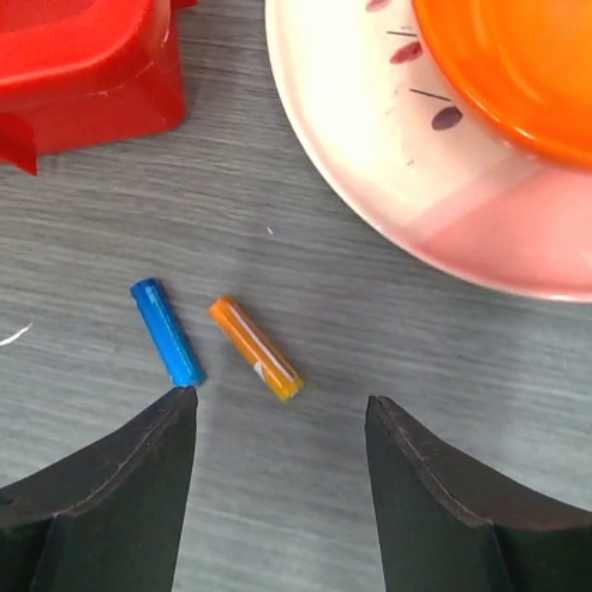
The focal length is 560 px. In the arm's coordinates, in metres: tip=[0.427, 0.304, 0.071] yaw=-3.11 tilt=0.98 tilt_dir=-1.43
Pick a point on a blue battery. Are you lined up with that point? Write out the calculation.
Blue battery: pixel (168, 338)
Spot straight below the gripper: (302, 402)
Gap right in the image ~ -0.045 m
Gap up in the image ~ 0.022 m
Image right, in the arm's axes = (cos(yaw), sin(yaw)) = (cos(-3.11), sin(-3.11)) = (-1.000, -0.032)
Image up, in the arm's axes = (-sin(yaw), cos(yaw)) = (0.032, -1.000)
Move = gap right * image right + gap up * image up = -0.045 * (-1.000, -0.032) + 0.022 * (0.032, -1.000) = (0.046, -0.021) m
Goal = tip + move = (0.427, 0.304) + (0.046, -0.021) = (0.473, 0.283) m
Distance to move = sqrt(0.046**2 + (-0.021)**2) = 0.051 m
Lined up (within 0.02 m)? 0.051 >= 0.02, so no
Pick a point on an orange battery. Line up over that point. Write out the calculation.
Orange battery: pixel (225, 311)
Spot straight below the gripper: (302, 402)
Gap right in the image ~ -0.025 m
Gap up in the image ~ 0.031 m
Image right, in the arm's axes = (cos(yaw), sin(yaw)) = (cos(-3.11), sin(-3.11)) = (-1.000, -0.032)
Image up, in the arm's axes = (-sin(yaw), cos(yaw)) = (0.032, -1.000)
Move = gap right * image right + gap up * image up = -0.025 * (-1.000, -0.032) + 0.031 * (0.032, -1.000) = (0.026, -0.030) m
Goal = tip + move = (0.427, 0.304) + (0.026, -0.030) = (0.453, 0.274) m
Distance to move = sqrt(0.026**2 + (-0.030)**2) = 0.040 m
Lined up already (within 0.02 m)? 0.040 >= 0.02, so no
